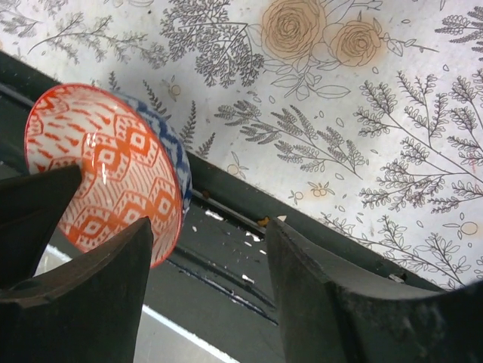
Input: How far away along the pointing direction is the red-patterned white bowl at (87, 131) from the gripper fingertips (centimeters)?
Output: About 7.7 cm
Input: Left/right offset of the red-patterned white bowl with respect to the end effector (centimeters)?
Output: Left: 7.7 cm
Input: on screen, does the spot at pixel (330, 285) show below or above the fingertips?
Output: Below
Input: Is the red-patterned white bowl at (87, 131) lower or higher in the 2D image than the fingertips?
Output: Higher
